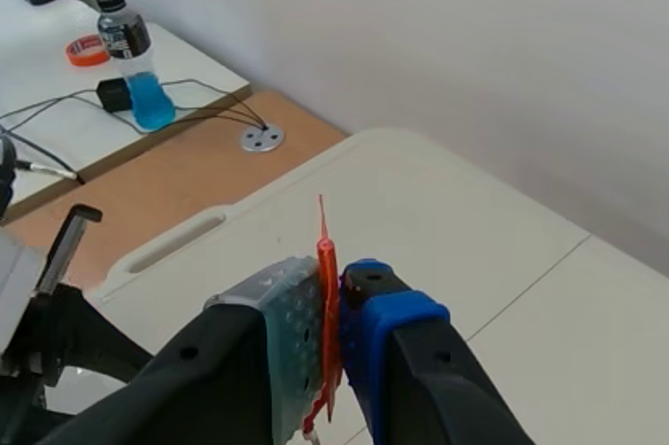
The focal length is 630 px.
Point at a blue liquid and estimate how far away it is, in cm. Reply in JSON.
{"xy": [151, 106], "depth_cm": 107.1}
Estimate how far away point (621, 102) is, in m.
0.636
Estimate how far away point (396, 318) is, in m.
0.102
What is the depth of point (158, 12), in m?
1.338
